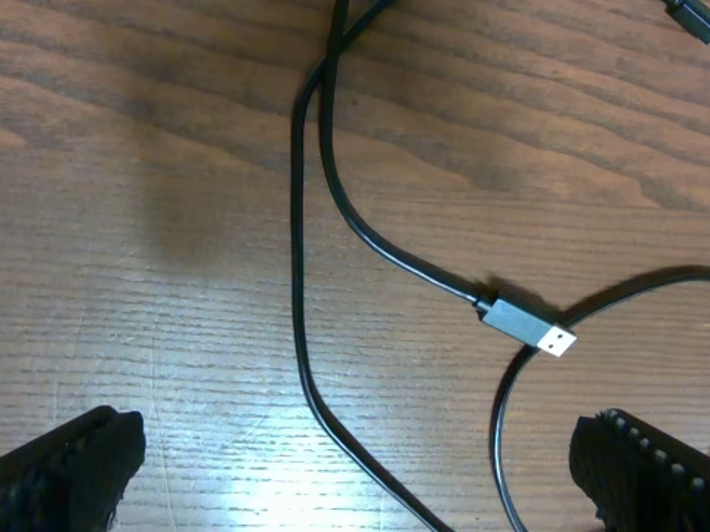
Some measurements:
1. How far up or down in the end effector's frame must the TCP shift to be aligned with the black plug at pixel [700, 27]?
Up: 7.5 centimeters.
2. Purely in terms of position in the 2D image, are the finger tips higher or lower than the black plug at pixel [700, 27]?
Lower.
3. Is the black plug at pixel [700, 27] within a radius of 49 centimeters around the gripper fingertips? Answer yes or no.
Yes.
